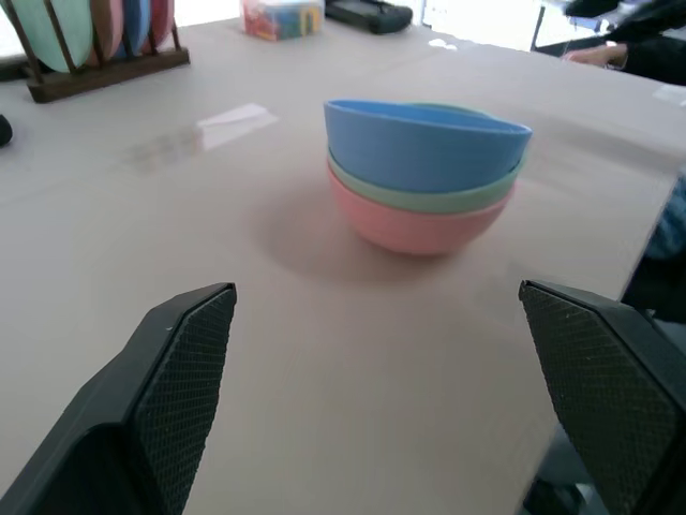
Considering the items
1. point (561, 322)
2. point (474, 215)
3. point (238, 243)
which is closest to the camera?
point (561, 322)

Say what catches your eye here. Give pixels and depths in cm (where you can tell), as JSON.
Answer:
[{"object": "blue bowl", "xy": [428, 142]}, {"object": "pink bowl", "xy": [416, 226], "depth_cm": 25.0}, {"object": "green bowl", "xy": [430, 197], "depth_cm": 23.6}]

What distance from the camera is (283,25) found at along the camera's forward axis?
70.4 cm

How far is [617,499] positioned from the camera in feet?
0.223

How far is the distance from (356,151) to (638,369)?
19.6 cm

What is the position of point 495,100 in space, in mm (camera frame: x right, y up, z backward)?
(196, 206, -537)

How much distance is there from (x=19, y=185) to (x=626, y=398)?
445mm

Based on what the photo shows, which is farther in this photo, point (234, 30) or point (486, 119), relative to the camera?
point (234, 30)

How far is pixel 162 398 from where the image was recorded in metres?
0.064

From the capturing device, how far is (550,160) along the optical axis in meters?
0.420

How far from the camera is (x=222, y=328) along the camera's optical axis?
9.3 centimetres

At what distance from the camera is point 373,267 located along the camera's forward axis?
291mm

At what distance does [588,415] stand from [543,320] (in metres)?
0.023

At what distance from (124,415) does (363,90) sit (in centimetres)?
55.1

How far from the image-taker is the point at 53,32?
0.481m

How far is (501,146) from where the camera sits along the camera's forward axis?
22.0 centimetres

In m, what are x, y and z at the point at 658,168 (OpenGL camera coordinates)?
(0.313, 0.092, -0.413)

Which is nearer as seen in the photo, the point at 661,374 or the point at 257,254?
the point at 661,374
